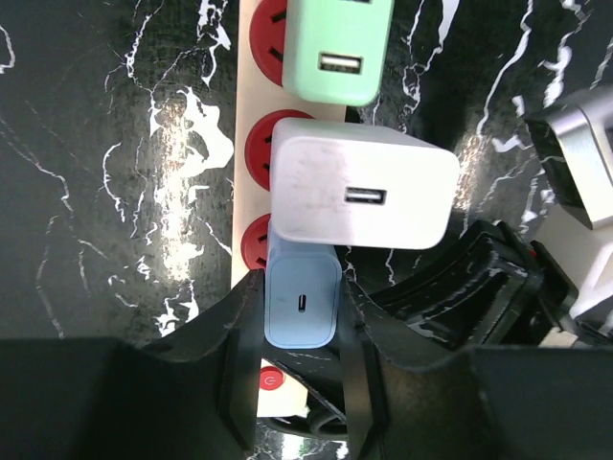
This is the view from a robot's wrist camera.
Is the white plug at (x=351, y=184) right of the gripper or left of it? Easy: right.
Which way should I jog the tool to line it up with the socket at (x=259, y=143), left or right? Left, I think.
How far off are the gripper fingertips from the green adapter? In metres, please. The gap is 0.087 m.
